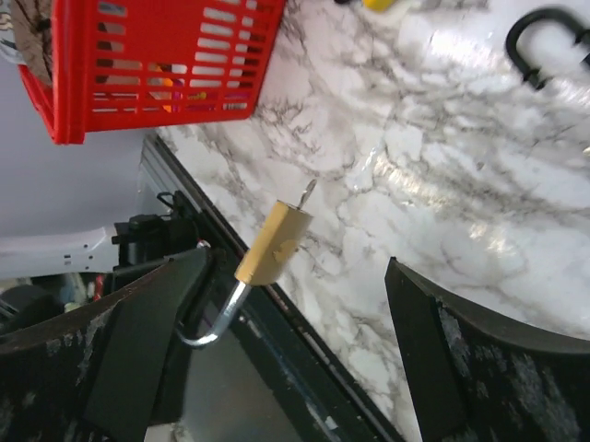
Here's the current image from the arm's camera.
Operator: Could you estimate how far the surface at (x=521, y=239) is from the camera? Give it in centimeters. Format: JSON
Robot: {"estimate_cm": 27.6}
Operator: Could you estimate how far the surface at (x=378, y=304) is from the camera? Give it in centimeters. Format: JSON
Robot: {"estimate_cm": 38.4}
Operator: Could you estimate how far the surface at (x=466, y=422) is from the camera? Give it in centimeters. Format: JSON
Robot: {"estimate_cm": 8.0}
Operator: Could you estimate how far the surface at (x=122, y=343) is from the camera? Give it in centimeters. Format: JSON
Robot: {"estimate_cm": 9.8}
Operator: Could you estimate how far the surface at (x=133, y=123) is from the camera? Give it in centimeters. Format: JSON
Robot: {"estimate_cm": 38.5}
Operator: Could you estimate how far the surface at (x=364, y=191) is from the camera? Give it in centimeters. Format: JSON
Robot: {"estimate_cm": 38.0}
